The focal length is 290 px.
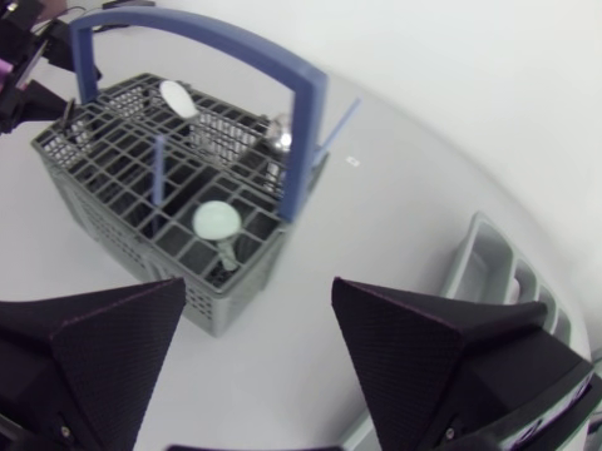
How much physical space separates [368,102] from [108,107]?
506 millimetres

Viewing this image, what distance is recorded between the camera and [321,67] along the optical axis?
24.41 inches

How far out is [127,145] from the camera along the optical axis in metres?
0.182

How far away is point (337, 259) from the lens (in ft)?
1.026

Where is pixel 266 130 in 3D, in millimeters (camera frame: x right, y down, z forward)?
(-27, -76, 220)

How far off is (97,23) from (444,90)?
602 mm

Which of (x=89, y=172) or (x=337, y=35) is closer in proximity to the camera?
(x=89, y=172)

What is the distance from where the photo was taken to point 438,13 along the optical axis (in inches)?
15.66

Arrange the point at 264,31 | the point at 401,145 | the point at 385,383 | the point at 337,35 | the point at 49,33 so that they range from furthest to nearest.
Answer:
the point at 264,31 > the point at 337,35 > the point at 401,145 > the point at 49,33 > the point at 385,383

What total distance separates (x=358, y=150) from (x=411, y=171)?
3.97 inches

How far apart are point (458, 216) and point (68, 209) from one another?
1.803 ft

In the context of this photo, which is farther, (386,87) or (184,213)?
(386,87)

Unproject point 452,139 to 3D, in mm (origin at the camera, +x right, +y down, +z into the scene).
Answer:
(345, -184, 556)

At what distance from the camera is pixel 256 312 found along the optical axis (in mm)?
255

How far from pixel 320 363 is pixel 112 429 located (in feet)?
0.731

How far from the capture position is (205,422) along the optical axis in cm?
18.5

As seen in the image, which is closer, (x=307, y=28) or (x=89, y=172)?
(x=89, y=172)

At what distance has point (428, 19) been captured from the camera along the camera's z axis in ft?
1.372

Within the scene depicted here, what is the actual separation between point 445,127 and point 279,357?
1.870 ft

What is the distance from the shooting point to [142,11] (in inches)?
4.32

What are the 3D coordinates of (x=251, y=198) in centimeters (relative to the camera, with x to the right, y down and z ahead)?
(-3.1, -1.7, 17.9)

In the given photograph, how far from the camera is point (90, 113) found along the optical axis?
183mm

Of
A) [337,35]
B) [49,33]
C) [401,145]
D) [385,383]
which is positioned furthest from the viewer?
[337,35]
